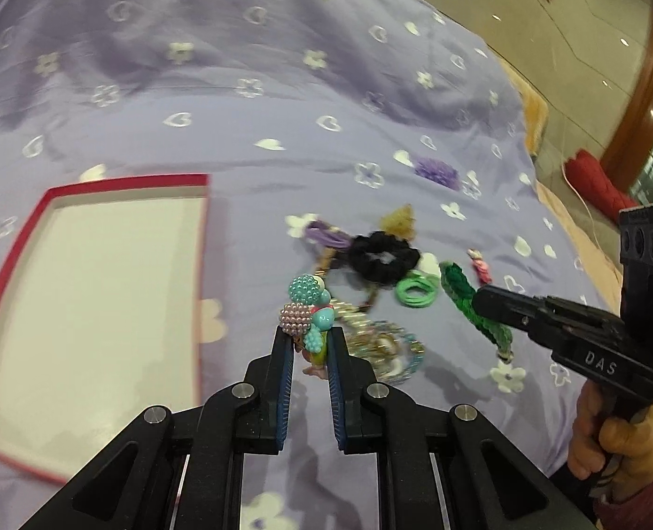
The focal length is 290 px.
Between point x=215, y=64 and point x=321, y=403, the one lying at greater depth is point x=215, y=64.
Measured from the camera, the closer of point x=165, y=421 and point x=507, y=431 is point x=165, y=421.
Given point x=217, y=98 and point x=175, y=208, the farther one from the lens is point x=217, y=98.
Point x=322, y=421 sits 17.6 centimetres from the camera.
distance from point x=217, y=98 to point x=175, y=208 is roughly 23.5 centimetres
